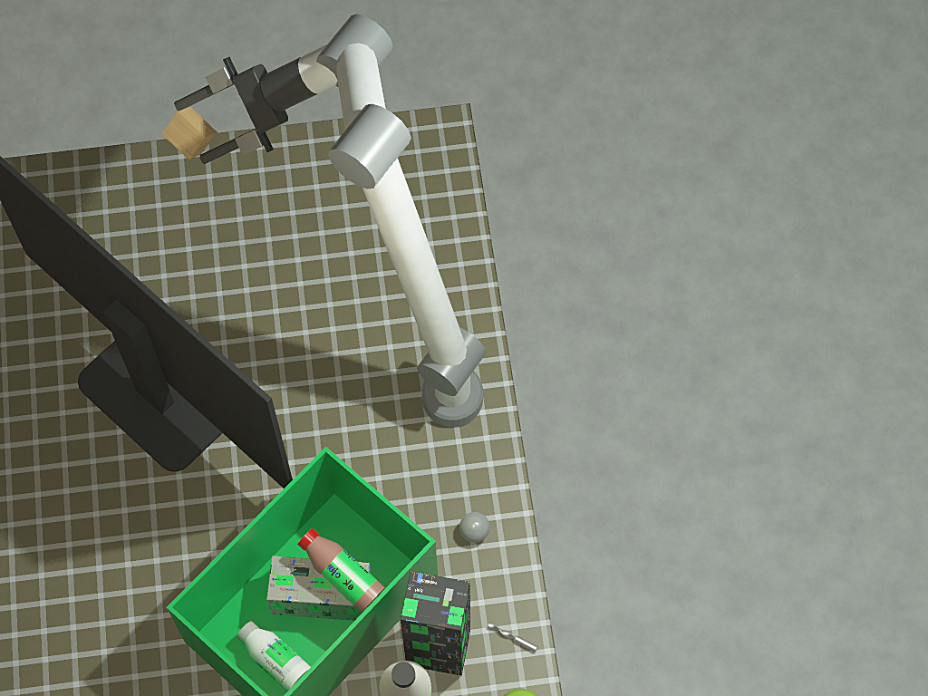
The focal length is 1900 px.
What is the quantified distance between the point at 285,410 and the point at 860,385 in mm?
1465

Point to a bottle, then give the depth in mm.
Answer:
(341, 570), 2529 mm

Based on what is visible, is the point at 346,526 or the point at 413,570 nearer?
the point at 413,570

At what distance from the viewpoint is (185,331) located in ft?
7.764

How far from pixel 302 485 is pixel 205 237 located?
501 millimetres

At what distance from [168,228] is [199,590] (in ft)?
2.076

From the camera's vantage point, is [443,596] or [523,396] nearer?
[443,596]

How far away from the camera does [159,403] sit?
2721 millimetres

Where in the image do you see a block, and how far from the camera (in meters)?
(189, 132), 2.507 meters

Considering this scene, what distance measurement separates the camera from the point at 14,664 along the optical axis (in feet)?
8.572

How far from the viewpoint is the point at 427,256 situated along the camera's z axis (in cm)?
239.6

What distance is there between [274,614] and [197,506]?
0.199 m

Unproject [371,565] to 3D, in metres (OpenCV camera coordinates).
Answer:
(-0.130, 0.306, 2.664)

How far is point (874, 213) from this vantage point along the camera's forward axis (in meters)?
3.943

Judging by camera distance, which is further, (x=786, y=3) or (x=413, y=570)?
(x=786, y=3)

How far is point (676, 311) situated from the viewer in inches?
151.74

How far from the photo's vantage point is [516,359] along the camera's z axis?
12.510ft

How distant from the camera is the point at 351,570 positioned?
8.303 ft

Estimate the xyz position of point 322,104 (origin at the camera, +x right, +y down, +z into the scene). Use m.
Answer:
(-0.303, -0.519, 4.057)
